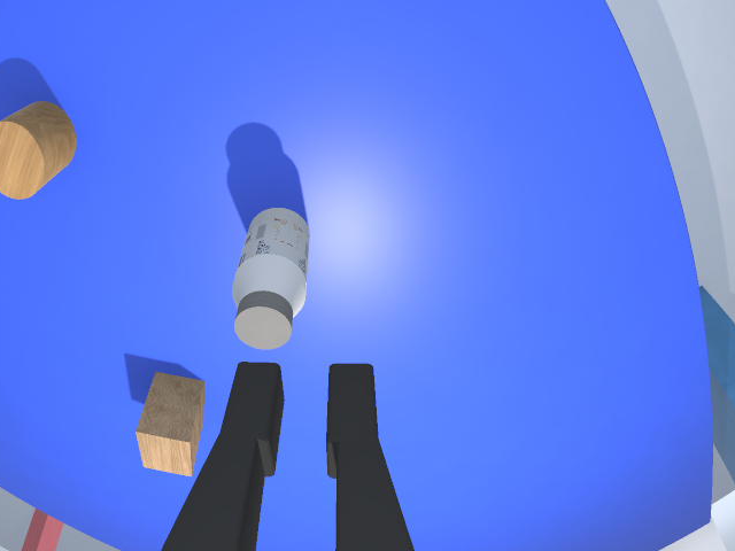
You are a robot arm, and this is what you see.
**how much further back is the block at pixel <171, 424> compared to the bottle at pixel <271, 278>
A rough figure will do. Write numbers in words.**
Ten centimetres

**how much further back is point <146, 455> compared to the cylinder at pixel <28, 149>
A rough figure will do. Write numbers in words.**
Thirteen centimetres

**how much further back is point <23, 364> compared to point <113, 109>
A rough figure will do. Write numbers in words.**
Twelve centimetres

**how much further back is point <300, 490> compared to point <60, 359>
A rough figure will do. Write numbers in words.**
Fifteen centimetres

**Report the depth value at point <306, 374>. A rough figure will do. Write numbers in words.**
Thirty-nine centimetres

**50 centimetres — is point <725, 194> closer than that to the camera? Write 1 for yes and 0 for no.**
0

